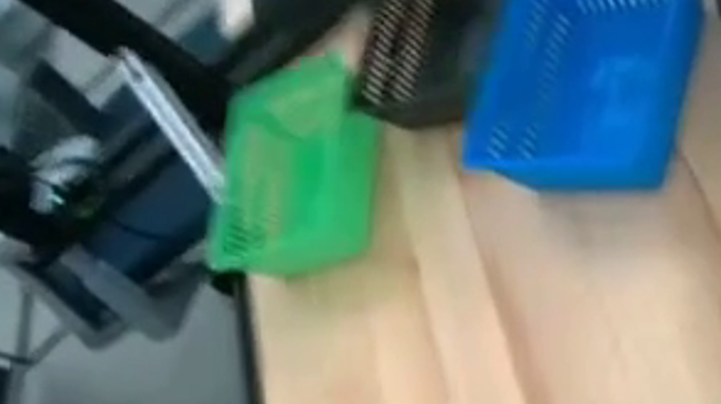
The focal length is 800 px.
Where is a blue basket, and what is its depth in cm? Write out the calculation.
Position in the image: (572, 126)
Opposite edges: (504, 24), (689, 73)
Size in the image = sqrt((689 - 504)**2 + (73 - 24)**2) = 191 px
Actual size ~ 11.7 cm
Distance from the camera = focal length * actual size / size in the image = 800 * 11.7 / 191 = 49.0 cm
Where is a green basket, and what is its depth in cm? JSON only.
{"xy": [266, 218], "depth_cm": 62.2}
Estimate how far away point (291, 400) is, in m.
0.56
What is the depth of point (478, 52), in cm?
53.8
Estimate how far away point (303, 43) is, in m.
0.71
